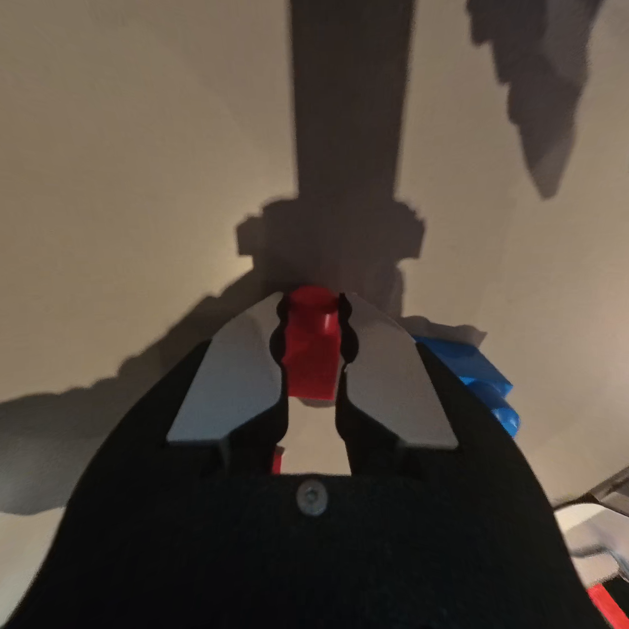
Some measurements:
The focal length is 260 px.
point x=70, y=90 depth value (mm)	113
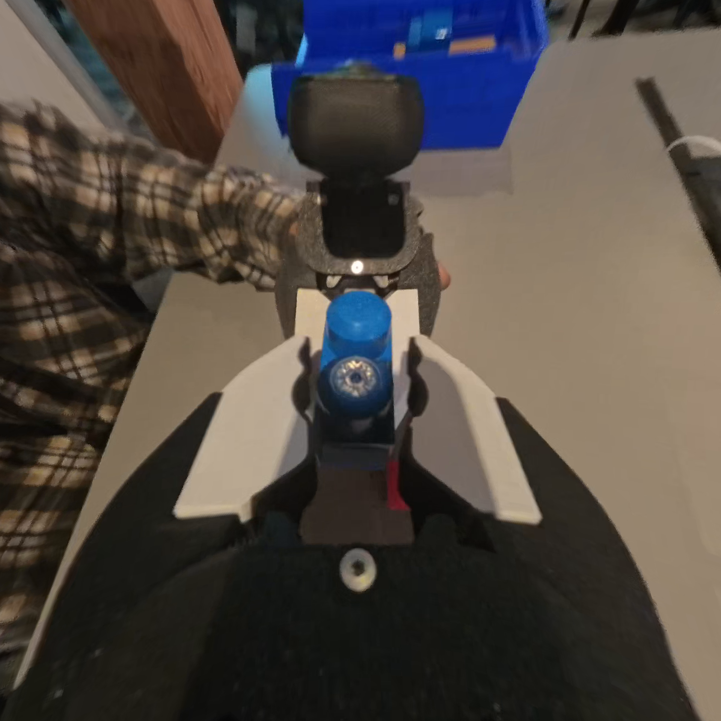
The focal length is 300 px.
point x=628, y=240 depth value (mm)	318
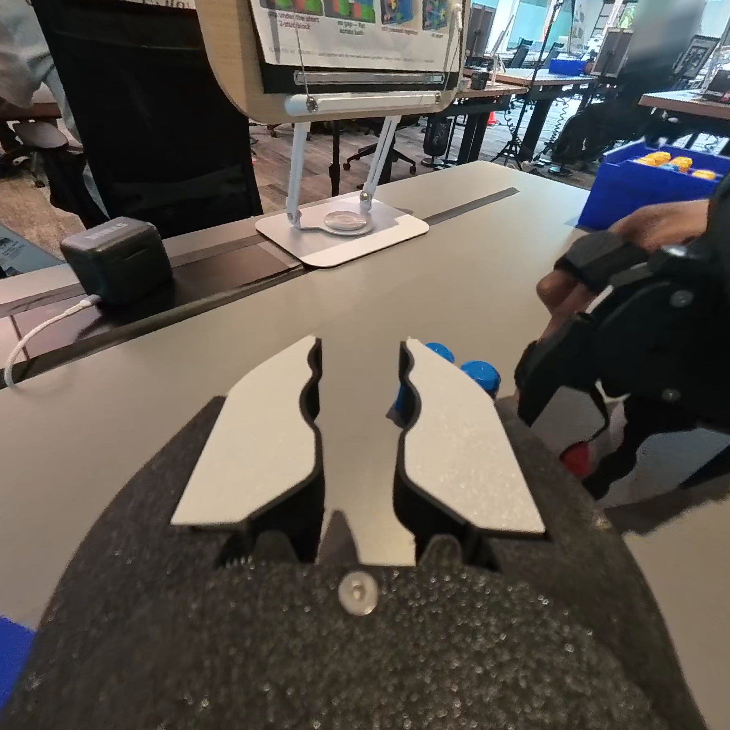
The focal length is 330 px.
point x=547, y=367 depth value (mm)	146
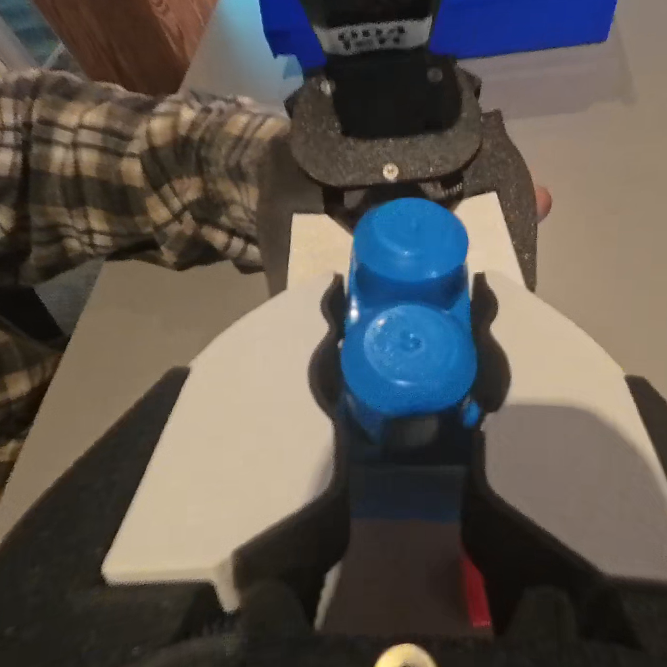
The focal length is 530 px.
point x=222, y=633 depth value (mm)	70
